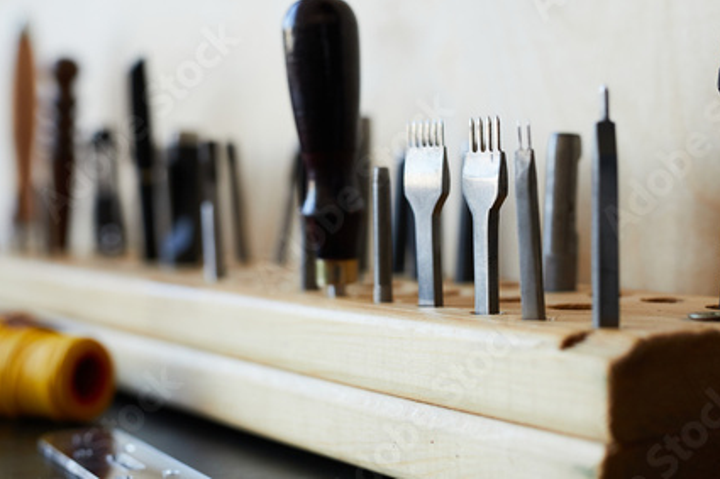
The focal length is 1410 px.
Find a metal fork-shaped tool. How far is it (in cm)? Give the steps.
Pixel: (485, 207)
Edges: (485, 121), (487, 313)
Apparent span = √((487 − 485)² + (313 − 121)²) = 192 px
Physical span ≈ 6.9 cm
Distance = focal length × physical span / apparent span = 1410 × 6.9 / 192 = 50.7 cm
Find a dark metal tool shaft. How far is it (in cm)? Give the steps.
Pixel: (605, 220)
Edges: (605, 87), (605, 327)
Apparent span = 327 − 87 = 240 px
Physical span ≈ 7.8 cm
Distance = focal length × physical span / apparent span = 1410 × 7.8 / 240 = 45.8 cm
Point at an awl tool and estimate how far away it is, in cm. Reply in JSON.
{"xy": [327, 131], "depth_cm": 56.7}
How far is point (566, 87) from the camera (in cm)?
62.3
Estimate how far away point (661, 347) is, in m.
0.444
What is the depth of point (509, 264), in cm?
65.1
